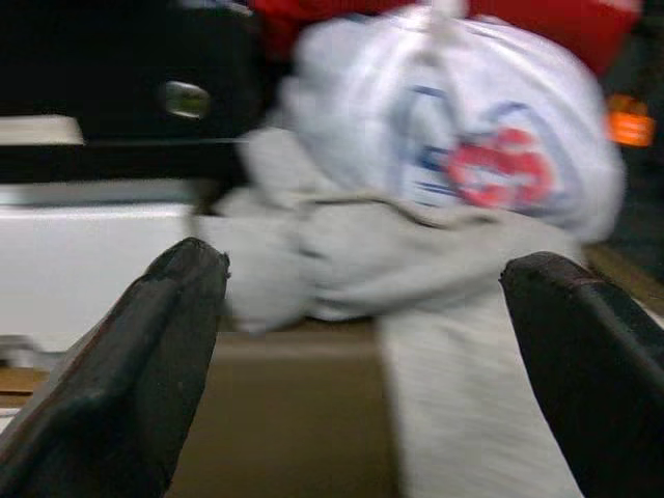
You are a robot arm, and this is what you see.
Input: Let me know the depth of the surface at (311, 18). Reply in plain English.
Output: Estimated at 0.421 meters.
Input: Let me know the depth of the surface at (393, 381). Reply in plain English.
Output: Estimated at 0.246 meters.
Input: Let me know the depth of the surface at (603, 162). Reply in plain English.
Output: Estimated at 0.358 meters.
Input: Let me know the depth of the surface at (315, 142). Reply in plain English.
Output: Estimated at 0.337 meters.
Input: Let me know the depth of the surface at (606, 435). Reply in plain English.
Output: Estimated at 0.065 meters.
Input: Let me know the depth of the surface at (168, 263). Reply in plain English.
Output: Estimated at 0.078 meters.
